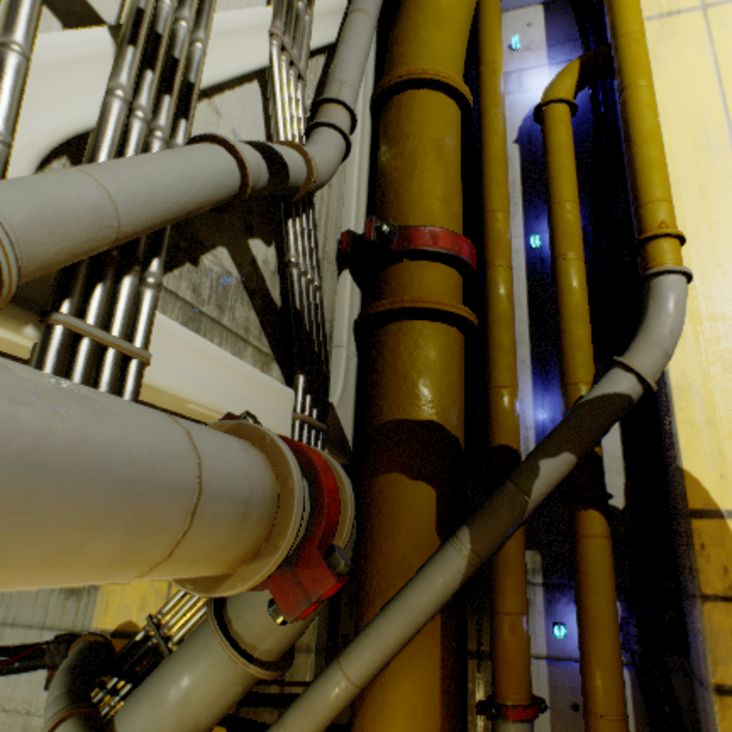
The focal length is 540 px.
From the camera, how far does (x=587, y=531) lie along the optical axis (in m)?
3.44

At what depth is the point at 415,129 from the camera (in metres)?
4.52

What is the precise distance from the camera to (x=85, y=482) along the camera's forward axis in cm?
124

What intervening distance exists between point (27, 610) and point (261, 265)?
3640 millimetres

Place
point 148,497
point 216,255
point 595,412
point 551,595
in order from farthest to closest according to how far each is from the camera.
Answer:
point 551,595, point 595,412, point 216,255, point 148,497

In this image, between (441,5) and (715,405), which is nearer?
(715,405)

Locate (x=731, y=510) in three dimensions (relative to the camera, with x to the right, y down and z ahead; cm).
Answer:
(221, 87, 317)

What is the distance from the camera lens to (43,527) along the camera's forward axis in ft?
3.83

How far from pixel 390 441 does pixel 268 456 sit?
1.76m

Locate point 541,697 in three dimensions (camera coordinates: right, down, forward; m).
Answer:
(1.14, 2.12, 3.48)

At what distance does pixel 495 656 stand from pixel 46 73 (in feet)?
12.2

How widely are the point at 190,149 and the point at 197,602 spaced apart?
328 centimetres

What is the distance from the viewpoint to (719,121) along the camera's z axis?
3.92 m

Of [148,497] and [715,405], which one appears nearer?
[148,497]

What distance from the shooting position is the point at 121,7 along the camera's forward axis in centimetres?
223

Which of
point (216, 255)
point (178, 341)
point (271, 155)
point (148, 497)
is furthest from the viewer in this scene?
point (216, 255)

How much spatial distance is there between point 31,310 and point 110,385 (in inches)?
13.5

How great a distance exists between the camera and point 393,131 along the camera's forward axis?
4623 mm

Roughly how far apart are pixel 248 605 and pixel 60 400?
92.6 inches

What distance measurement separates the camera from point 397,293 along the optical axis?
161 inches

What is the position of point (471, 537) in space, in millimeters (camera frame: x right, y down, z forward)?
(644, 1026, 3248)

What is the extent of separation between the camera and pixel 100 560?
1360 millimetres

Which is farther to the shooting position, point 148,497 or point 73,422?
point 148,497
